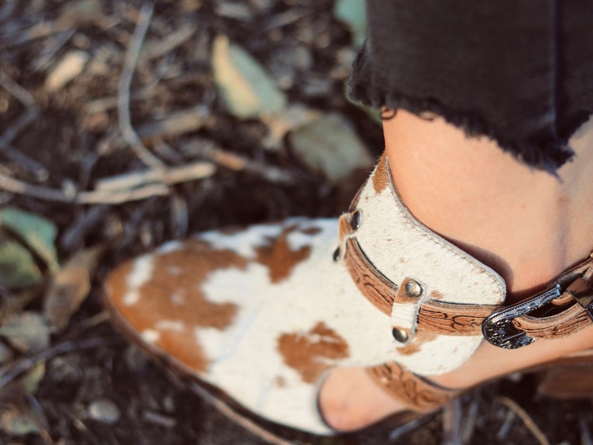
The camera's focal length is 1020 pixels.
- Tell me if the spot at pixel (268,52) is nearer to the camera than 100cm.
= yep
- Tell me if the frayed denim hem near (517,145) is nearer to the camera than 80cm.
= yep
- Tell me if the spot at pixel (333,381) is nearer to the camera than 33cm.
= nope
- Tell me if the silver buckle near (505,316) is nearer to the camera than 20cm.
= nope
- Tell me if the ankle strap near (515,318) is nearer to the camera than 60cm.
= yep
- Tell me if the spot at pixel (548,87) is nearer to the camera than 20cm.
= nope
